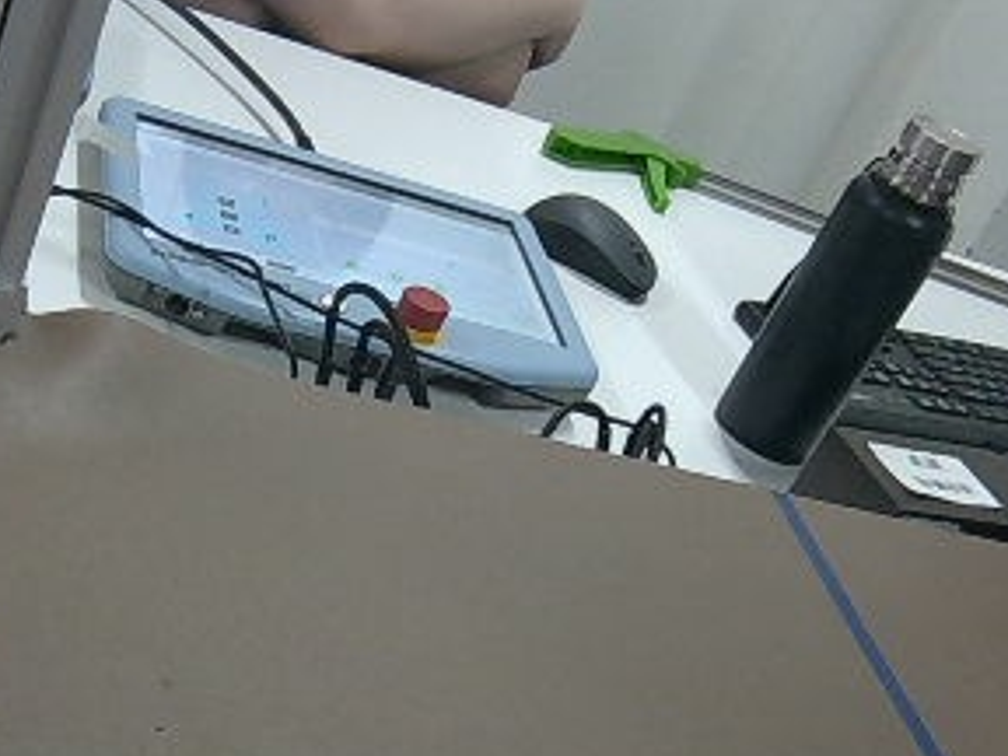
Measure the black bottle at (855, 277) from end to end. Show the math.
Real size ~ 23.1 cm
Endpoints: (745, 446), (953, 130)
Size in the image = sqrt((953 - 745)**2 + (446 - 130)**2) = 378 px
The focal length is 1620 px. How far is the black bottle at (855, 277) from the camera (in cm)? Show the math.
Distance from the camera = focal length * real size / size in the image = 1620 * 23.1 / 378 = 99.0 cm
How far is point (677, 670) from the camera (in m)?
0.622
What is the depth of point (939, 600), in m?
0.759
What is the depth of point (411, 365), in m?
0.722
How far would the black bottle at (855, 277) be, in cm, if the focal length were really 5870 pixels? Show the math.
Distance from the camera = focal length * real size / size in the image = 5870 * 23.1 / 378 = 358.7 cm
